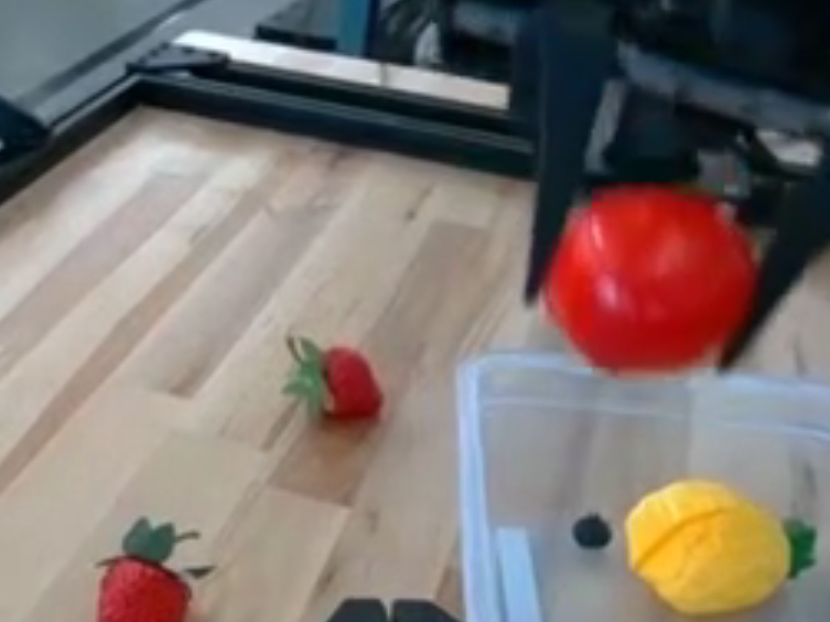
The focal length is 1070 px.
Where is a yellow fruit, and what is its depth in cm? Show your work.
Pixel: (715, 547)
Edge pixels: (628, 511), (782, 588)
Size in the image = √((782 - 628)² + (588 - 511)²) = 172 px
True size ≈ 6.1 cm
Distance from the camera = focal length × true size / size in the image = 1070 × 6.1 / 172 = 37.9 cm
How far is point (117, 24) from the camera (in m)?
3.72
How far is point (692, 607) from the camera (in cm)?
39.4
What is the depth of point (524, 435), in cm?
49.1
